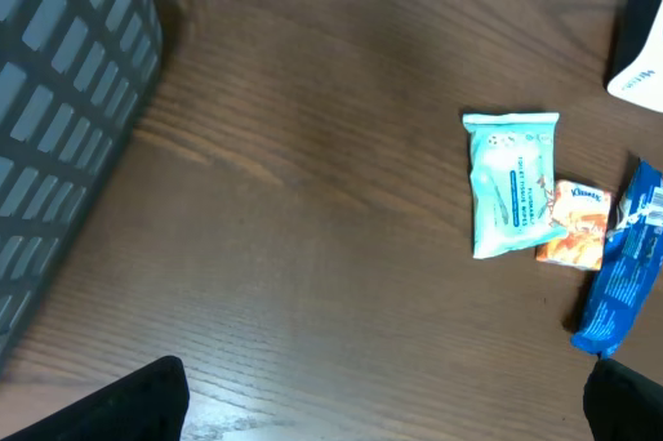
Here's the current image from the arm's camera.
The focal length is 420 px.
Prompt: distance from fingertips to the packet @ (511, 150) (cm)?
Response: I estimate 31.3 cm.

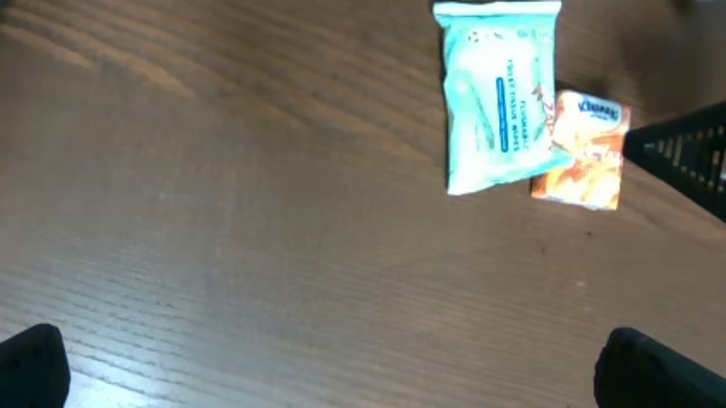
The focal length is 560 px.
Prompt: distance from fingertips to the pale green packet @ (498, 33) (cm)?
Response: I estimate 31.9 cm.

